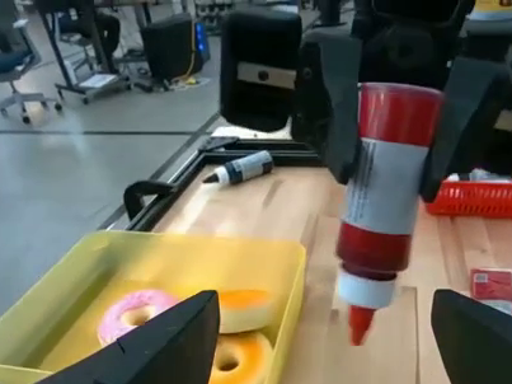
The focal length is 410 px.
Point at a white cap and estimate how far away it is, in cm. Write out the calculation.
Pixel: (367, 293)
Edge pixels: (337, 285), (393, 296)
Size in the image = sqrt((393 - 337)**2 + (296 - 285)**2) = 57 px
Physical size ~ 2.5 cm
Depth = focal length * physical size / size in the image = 410 * 2.5 / 57 = 18.0 cm
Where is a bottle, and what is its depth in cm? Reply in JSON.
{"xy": [398, 106], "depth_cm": 15.6}
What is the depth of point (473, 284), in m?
0.43
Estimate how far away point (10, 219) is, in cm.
248.3
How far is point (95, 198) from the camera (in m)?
2.62
